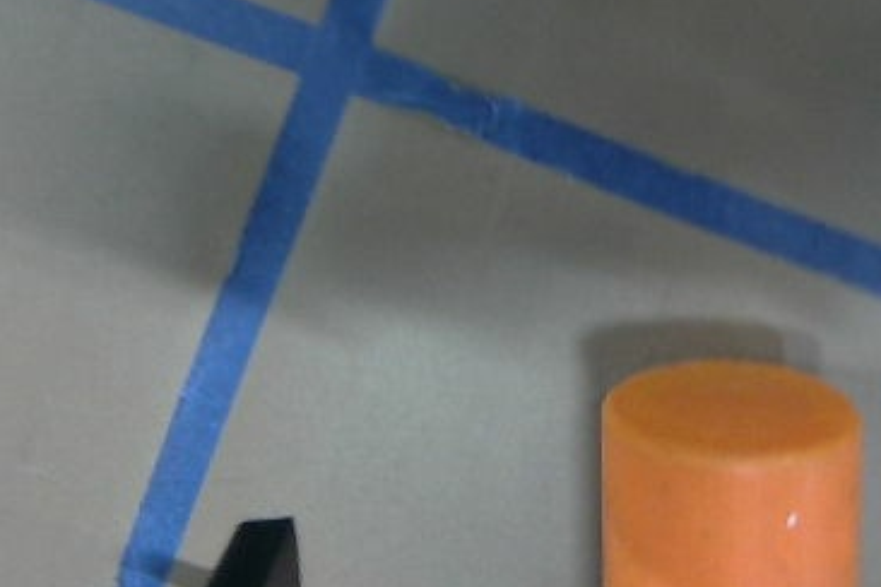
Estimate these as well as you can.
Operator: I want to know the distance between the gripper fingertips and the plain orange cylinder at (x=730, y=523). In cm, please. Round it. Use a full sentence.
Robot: Measured from the fingertips, the plain orange cylinder at (x=730, y=523) is 4 cm away.
